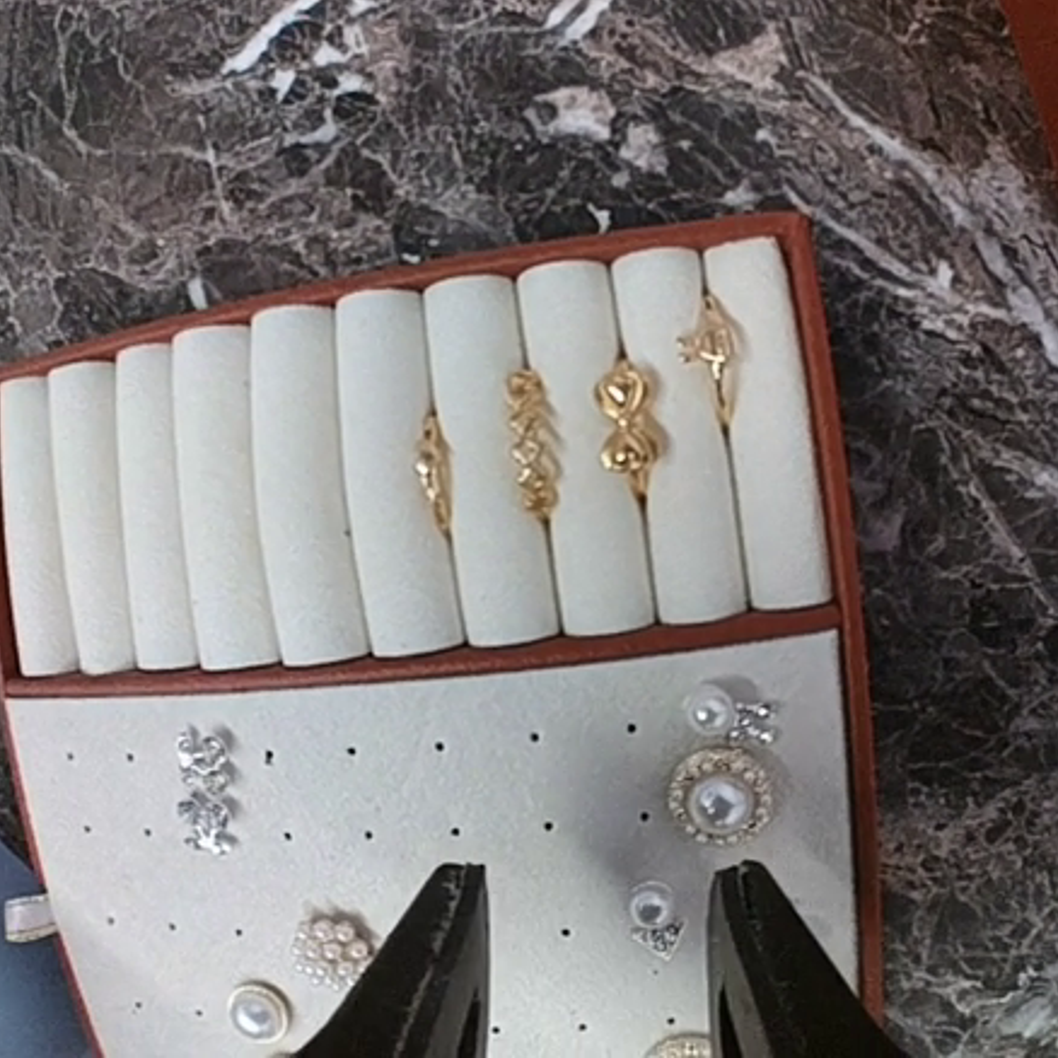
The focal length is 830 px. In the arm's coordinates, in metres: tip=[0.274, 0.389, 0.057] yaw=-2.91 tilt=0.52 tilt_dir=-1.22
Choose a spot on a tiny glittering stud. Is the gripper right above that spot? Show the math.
Tiny glittering stud: at (332, 948)
Spot straight below the gripper: (609, 838)
Offset right in the picture ≈ -0.044 m
Offset up in the picture ≈ -0.022 m
Picture right, in the arm's axes = (cos(yaw), sin(yaw)) = (cos(-2.91), sin(-2.91)) = (-0.973, -0.230)
Picture up, in the arm's axes = (-sin(yaw), cos(yaw)) = (0.230, -0.973)
Move = offset right * picture right + offset up * picture up = -0.044 * (-0.973, -0.230) + (-0.022) * (0.230, -0.973) = (0.038, 0.032) m
Target = tip + move = (0.274, 0.389) + (0.038, 0.032) = (0.312, 0.421) m
Length of the move = sqrt(0.038^2 + 0.032^2) = 0.050 m
Lined up (within 0.02 m)? 0.050 >= 0.02, so no
